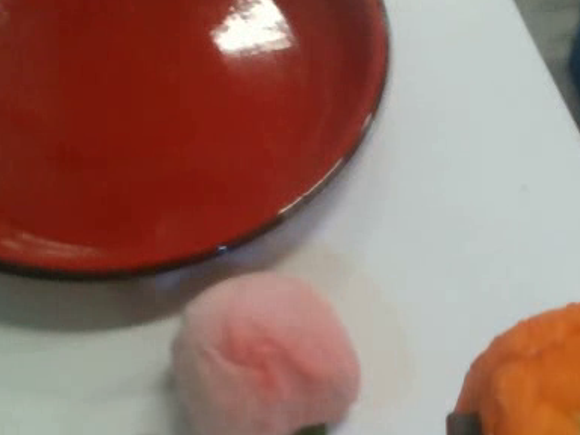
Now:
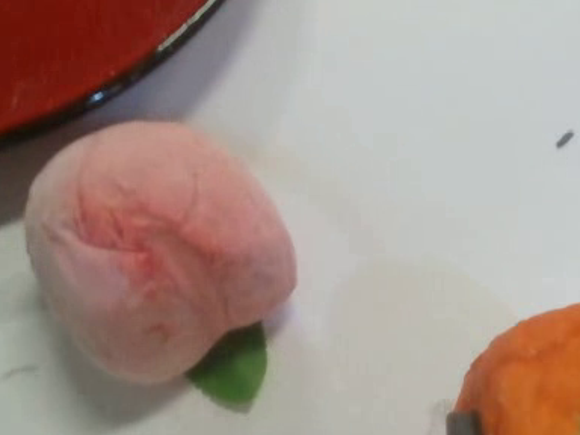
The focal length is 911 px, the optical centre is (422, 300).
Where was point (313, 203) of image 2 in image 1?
[373, 334]
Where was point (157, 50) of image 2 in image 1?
[279, 213]
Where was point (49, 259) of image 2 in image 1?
[195, 365]
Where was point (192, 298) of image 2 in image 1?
[288, 404]
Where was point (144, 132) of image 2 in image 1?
[272, 283]
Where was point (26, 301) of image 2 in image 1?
[154, 385]
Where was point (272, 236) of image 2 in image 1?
[349, 365]
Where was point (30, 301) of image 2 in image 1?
[157, 385]
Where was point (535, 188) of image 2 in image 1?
hidden
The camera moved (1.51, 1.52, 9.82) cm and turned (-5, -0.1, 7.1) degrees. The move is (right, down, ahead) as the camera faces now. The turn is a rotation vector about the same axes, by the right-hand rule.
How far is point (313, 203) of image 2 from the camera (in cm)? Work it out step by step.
In image 1: (373, 334)
Lens distortion: small
Without the rotation = (373, 334) rotated by (5, 0.1, -7.1) degrees = (374, 260)
Parallax in x = 374 - 313 = 61 px
Pixels from centre = 374 - 422 = -48 px
Depth = (focal length × move right - pixels from centre × move ahead) / parallax = (911 × 1.51 - (-48) × 9.82) / 61 = (1375.61 - (-471.36)) / 61 = 1846.97 / 61 = 30.3 cm
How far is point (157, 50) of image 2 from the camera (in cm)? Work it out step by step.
In image 1: (279, 213)
Lens distortion: small
Without the rotation = (279, 213) rotated by (5, 0.1, -7.1) degrees = (264, 151)
Parallax in x = 264 - 157 = 107 px
Pixels from centre = 264 - 422 = -158 px
Depth = (focal length × move right - pixels from centre × move ahead) / parallax = (911 × 1.51 - (-158) × 9.82) / 107 = (1375.61 - (-1551.56)) / 107 = 2927.17 / 107 = 27.4 cm
